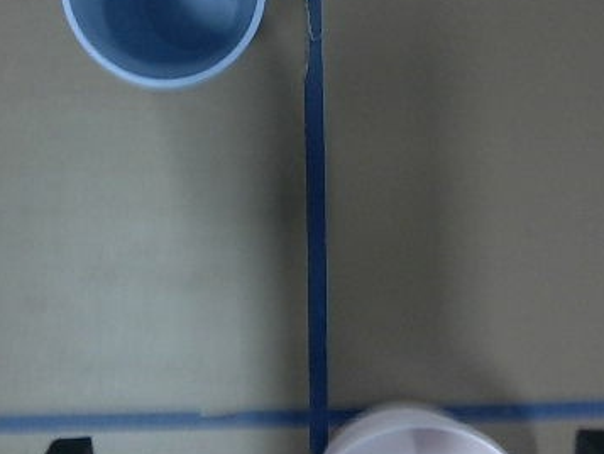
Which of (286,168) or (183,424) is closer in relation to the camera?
(286,168)

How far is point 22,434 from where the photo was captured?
1.265ft

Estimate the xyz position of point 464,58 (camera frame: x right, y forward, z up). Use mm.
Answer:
(75, 360, 78)

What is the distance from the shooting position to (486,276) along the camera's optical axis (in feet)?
1.242

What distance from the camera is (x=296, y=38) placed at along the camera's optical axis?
0.358 meters

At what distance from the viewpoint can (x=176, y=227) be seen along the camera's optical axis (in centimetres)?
36.5

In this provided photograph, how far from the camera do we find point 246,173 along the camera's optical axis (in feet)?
1.188

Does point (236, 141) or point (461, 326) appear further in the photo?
point (461, 326)

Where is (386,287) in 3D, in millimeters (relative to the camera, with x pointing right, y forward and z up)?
(40, 380, -28)

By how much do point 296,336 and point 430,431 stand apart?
79mm

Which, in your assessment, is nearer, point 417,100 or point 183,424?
point 417,100

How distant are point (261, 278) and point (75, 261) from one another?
0.088 metres

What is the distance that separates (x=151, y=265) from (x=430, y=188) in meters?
0.136

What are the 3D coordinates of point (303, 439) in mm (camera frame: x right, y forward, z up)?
(1, 396, -104)

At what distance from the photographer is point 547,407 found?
39.6cm

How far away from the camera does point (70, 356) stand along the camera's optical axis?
1.229ft

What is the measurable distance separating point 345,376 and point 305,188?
0.095 metres

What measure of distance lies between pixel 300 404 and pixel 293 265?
7.1 centimetres

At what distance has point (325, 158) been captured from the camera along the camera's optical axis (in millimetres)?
368

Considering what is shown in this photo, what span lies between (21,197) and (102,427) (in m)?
0.120

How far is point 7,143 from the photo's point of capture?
0.356 meters
